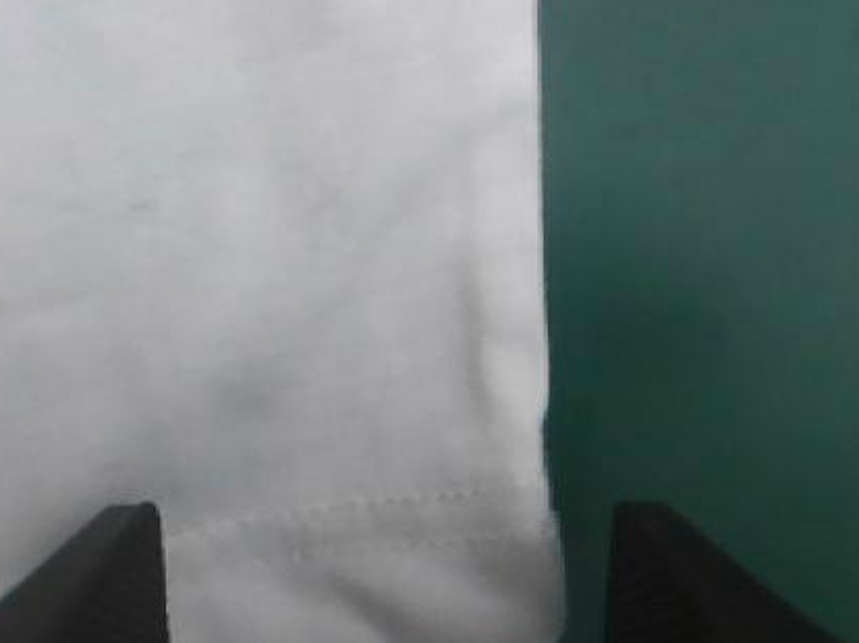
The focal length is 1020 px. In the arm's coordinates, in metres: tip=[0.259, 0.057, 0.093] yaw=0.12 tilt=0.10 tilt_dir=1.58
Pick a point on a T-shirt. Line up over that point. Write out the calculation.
T-shirt: pixel (225, 314)
Where the gripper would land: (376, 518)
Error right in the image ≈ -0.020 m
Error up in the image ≈ 0.028 m
Image right, in the arm's axes = (cos(yaw), sin(yaw)) = (cos(0.12), sin(0.12)) = (0.993, 0.120)
Image up, in the arm's axes = (-sin(yaw), cos(yaw)) = (-0.120, 0.993)
Move = error right × image right + error up × image up = -0.020 × (0.993, 0.120) + 0.028 × (-0.120, 0.993) = (-0.023, 0.025) m
Goal = tip + move = (0.259, 0.057) + (-0.023, 0.025) = (0.236, 0.082) m
Length of the move = √((-0.023)² + 0.025²) = 0.034 m
Already lined up (within 0.02 m)? 0.034 ≥ 0.02, so no
